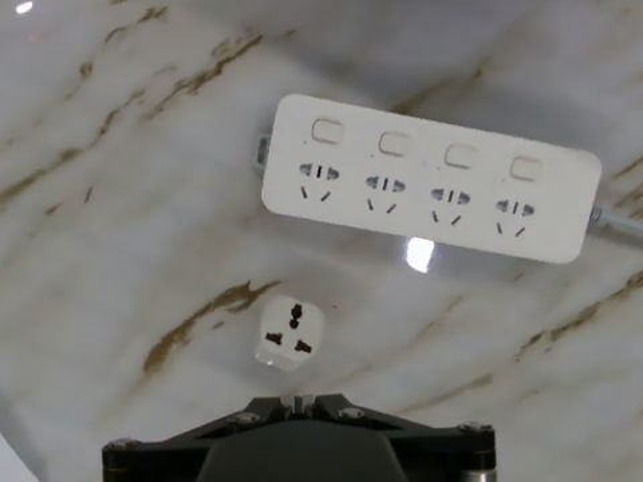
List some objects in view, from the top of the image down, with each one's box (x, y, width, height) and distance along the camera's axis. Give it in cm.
1. white power strip: [263, 95, 338, 167]; 36.8 cm
2. white plug adapter: [256, 296, 68, 75]; 37.9 cm

